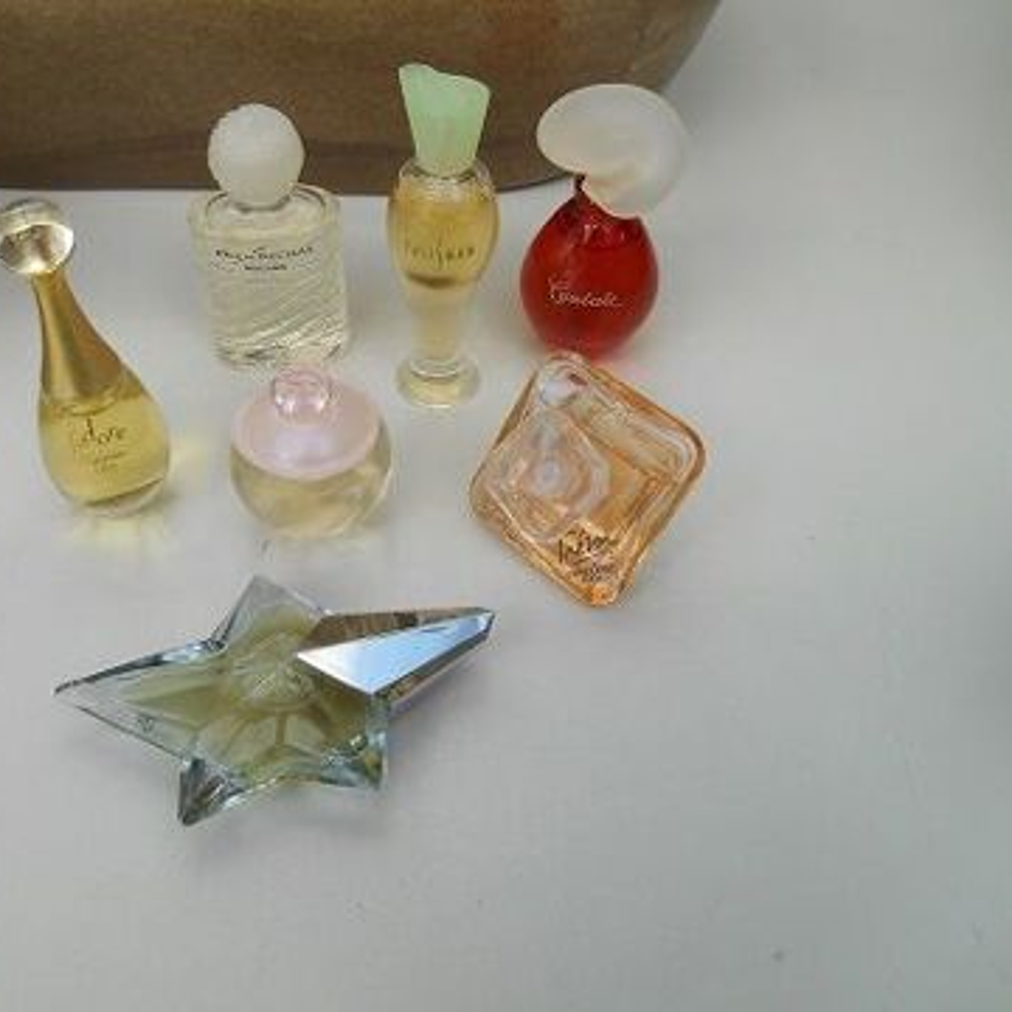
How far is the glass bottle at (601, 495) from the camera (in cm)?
20.4
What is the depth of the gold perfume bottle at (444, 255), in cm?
22.0
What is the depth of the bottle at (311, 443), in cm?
20.8
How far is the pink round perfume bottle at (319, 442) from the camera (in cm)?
20.8
